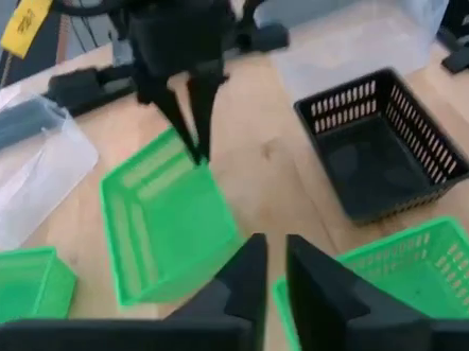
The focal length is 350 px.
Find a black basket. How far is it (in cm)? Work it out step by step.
Location: (395, 163)
Opposite edges: (326, 170), (431, 118)
Apparent span = sqrt((431 - 326)**2 + (170 - 118)**2) = 117 px
Physical span ~ 11.3 cm
Depth = focal length * physical span / apparent span = 350 * 11.3 / 117 = 33.8 cm
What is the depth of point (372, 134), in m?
0.387
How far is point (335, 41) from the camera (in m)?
0.454
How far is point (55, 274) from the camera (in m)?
0.350
